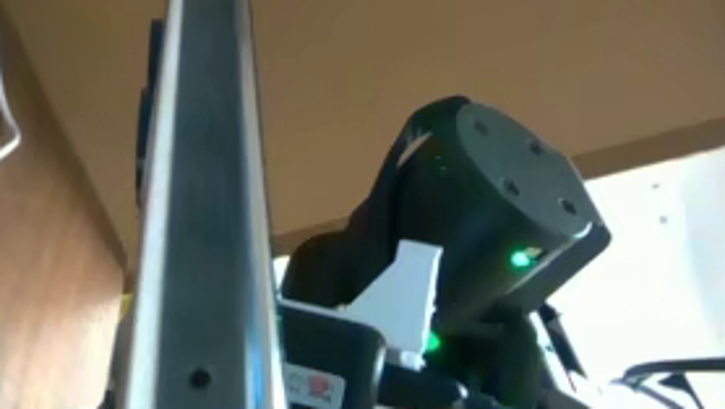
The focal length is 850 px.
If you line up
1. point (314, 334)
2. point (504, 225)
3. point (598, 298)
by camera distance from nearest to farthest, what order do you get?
point (314, 334) → point (504, 225) → point (598, 298)

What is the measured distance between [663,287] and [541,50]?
269.1 cm

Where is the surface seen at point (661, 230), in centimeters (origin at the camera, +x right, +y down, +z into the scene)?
(106.2, 8.3, 334.6)

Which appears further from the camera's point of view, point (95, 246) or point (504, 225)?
point (95, 246)

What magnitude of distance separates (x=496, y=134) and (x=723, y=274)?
11.192 ft

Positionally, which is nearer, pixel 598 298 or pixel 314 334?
pixel 314 334

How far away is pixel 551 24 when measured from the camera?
961 millimetres

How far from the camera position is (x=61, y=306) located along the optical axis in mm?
824

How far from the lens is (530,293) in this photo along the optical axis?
0.314 metres

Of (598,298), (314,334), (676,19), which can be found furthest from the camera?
(598,298)

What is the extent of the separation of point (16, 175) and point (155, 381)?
0.804 m

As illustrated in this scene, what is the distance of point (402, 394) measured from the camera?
21.7 centimetres

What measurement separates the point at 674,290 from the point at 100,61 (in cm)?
294.8

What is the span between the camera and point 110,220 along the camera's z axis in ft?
3.467

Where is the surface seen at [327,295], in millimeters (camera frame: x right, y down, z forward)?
(-14, 32, 308)

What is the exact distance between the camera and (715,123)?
40.68 inches

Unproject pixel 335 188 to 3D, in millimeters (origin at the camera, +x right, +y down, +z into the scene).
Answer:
(-37, -20, 1044)

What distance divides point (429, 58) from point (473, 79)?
5.7cm

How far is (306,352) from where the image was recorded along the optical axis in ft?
0.667

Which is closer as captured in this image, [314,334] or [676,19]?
[314,334]

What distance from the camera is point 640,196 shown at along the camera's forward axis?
10.722ft

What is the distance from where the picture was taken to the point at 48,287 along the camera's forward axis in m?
0.807

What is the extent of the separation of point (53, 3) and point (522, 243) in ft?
2.568
